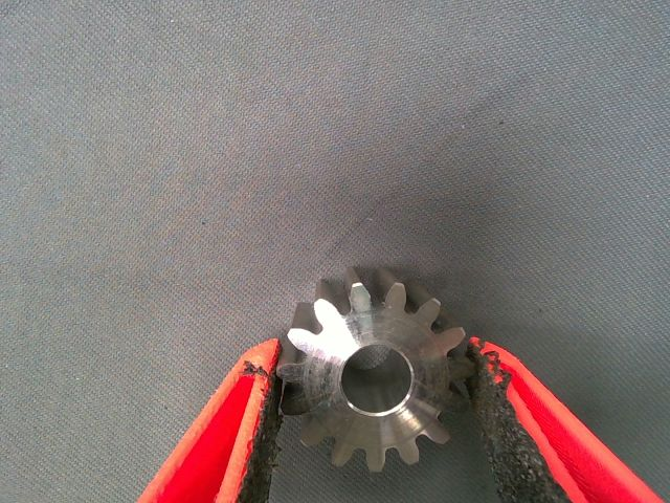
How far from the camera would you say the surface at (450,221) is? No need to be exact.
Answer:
I'd say 4 in.
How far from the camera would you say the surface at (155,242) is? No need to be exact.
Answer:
I'd say 4 in.
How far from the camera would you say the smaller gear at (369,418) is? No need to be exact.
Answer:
I'd say 3 in.
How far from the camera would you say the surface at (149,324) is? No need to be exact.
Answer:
I'd say 4 in.
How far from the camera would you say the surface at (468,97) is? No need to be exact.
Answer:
I'd say 4 in.
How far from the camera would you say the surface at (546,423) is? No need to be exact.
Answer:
I'd say 3 in.
